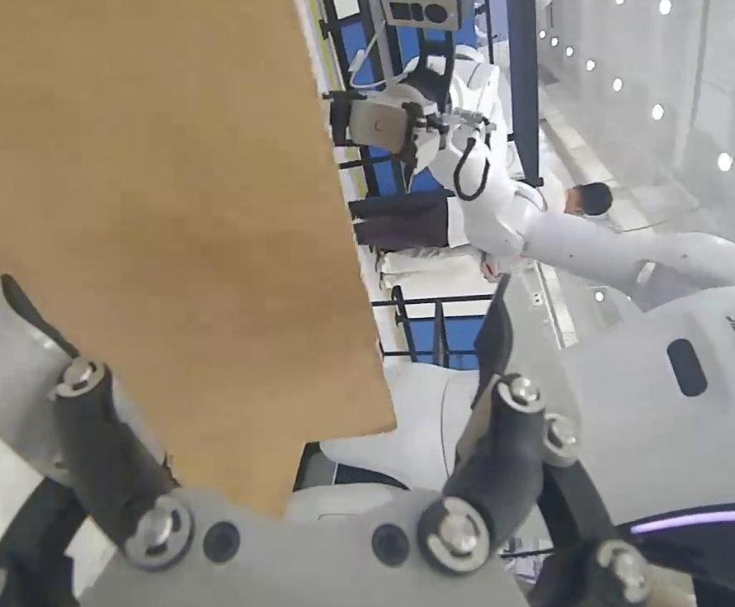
more distant of pixel (690, 210) / pixel (589, 74)	Pixel (589, 74)
Euclidean distance pixel (578, 580) to pixel (475, 528)	0.027 meters
measured depth of pixel (475, 528)	0.063 meters
pixel (379, 465) camera distance	0.565 meters
